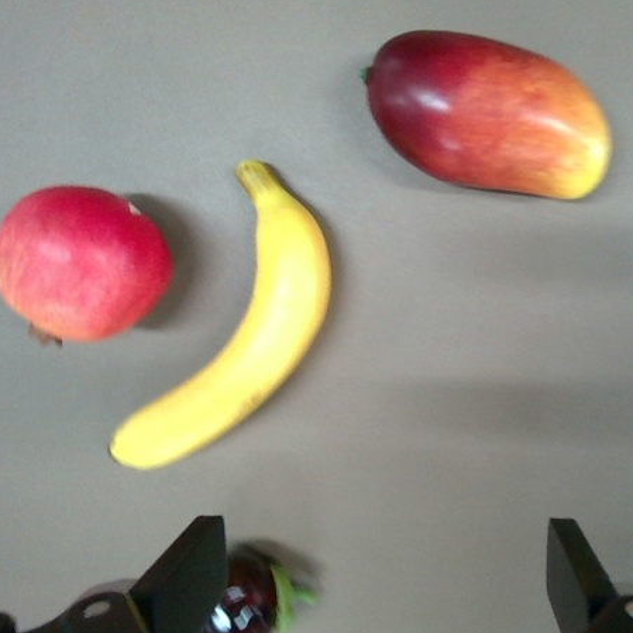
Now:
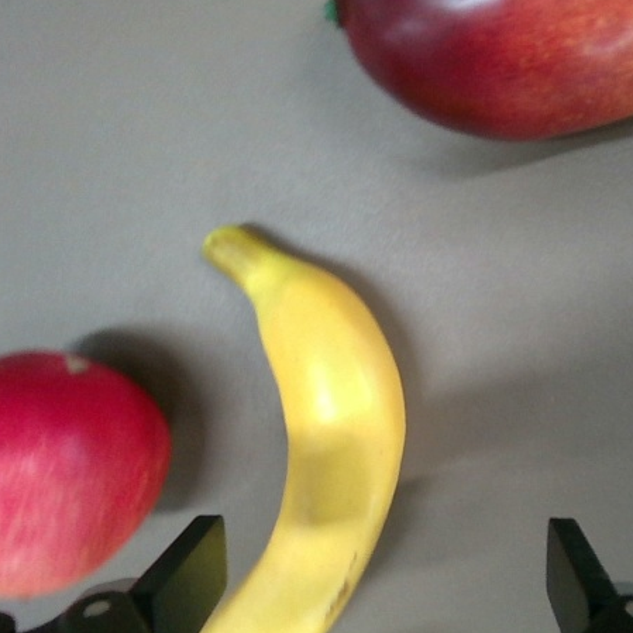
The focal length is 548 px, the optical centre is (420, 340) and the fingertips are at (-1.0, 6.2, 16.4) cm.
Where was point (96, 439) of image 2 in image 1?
[140, 256]
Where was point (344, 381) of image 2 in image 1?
[298, 280]
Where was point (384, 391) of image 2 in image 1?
[318, 294]
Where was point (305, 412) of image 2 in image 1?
[269, 288]
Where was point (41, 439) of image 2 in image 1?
[113, 243]
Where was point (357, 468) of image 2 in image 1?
[289, 330]
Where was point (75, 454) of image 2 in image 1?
[127, 260]
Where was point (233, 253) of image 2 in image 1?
[255, 178]
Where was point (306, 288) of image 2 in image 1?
[294, 216]
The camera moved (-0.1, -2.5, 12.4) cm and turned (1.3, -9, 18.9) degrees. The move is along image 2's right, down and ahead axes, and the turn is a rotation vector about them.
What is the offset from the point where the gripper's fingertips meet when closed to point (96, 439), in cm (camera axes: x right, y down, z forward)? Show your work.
Same point in image 1: (140, 256)
Lens distortion: small
Without the rotation = (140, 256) rotated by (-1.3, 9, -18.9) degrees = (231, 349)
Disparity in x = 231 - 96 = 135 px
Pixels from centre = 231 - 420 = -189 px
Depth = (focal length × move right - pixels from centre × move ahead) / disparity = (548 × (-0.1) - (-189) × 12.4) / 135 = (-54.8 - (-2343.6)) / 135 = 2288.8 / 135 = 17.0 cm
Right of the camera ≈ -10.2 cm
Down from the camera ≈ 3.1 cm
From the fingertips = (right, down, depth) - fingertips = (-10.2, 3.1, 17.0) - (-1.0, 6.2, 16.4) = (-9.2, -3.1, 0.6) cm
Is that point where the fingertips would close? no
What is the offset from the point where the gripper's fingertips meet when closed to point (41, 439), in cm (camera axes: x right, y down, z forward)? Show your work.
Same point in image 1: (113, 243)
Lens distortion: small
Without the rotation = (113, 243) rotated by (-1.3, 9, -18.9) degrees = (205, 345)
Disparity in x = 205 - 41 = 164 px
Pixels from centre = 205 - 420 = -215 px
Depth = (focal length × move right - pixels from centre × move ahead) / disparity = (548 × (-0.1) - (-215) × 12.4) / 164 = (-54.8 - (-2666)) / 164 = 2611.2 / 164 = 15.9 cm
Right of the camera = (x - centre x) × depth / focal length = (41 - 420) × 15.9 / 548 = -11.0 cm
Down from the camera = (y - centre y) × depth / focal length = (439 - 340) × 15.9 / 548 = 2.9 cm
From the fingertips = (right, down, depth) - fingertips = (-11.0, 2.9, 15.9) - (-1.0, 6.2, 16.4) = (-10.0, -3.3, -0.5) cm
Is that point where the fingertips would close? no
